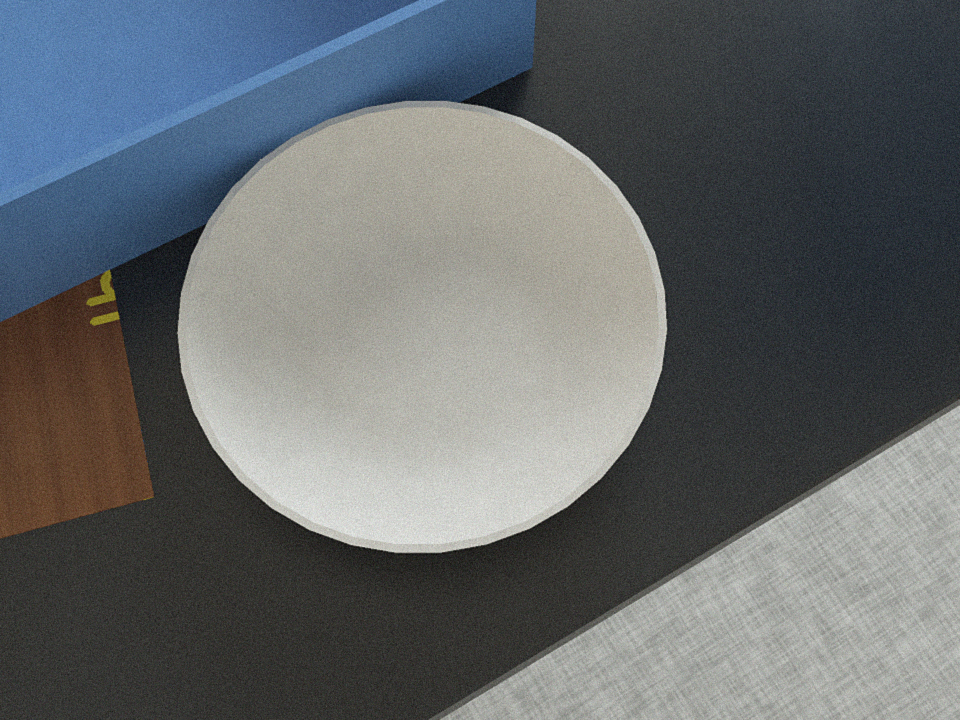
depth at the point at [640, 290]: 48.4 centimetres
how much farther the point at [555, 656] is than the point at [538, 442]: 86.4 centimetres
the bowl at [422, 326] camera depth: 50.6 centimetres
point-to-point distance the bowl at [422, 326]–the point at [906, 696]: 102.3 centimetres
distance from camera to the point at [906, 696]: 132.9 centimetres
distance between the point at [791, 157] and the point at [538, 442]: 17.2 centimetres
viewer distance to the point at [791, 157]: 53.6 centimetres
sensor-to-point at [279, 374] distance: 49.4 centimetres
